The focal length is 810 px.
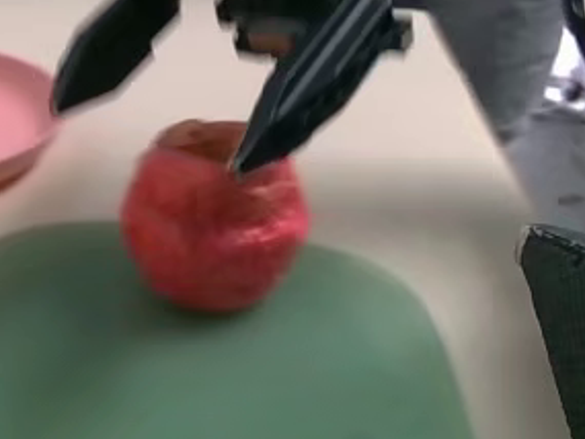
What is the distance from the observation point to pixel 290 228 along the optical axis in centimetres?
30.9

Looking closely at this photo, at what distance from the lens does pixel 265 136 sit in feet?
0.79

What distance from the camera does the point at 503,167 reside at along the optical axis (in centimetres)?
47.5

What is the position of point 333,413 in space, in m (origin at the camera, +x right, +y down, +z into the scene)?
(0.013, 0.066, 0.284)

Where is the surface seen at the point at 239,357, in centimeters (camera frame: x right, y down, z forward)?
(-2.0, 5.0, 29.8)

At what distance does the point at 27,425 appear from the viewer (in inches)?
10.06

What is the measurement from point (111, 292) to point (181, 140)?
0.226 feet

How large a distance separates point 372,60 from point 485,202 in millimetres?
180

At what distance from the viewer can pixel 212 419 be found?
271mm

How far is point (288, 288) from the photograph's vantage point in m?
0.34

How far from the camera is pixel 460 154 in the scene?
18.98 inches

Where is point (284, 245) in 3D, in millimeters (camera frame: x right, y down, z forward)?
(-4, 9, 310)

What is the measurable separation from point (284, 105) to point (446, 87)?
354 millimetres

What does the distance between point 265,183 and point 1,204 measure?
0.15 meters

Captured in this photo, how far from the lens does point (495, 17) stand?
3.147ft

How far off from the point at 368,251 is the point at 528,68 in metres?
0.69

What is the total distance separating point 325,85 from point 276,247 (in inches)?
3.14

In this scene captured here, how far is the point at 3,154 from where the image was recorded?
41.0cm
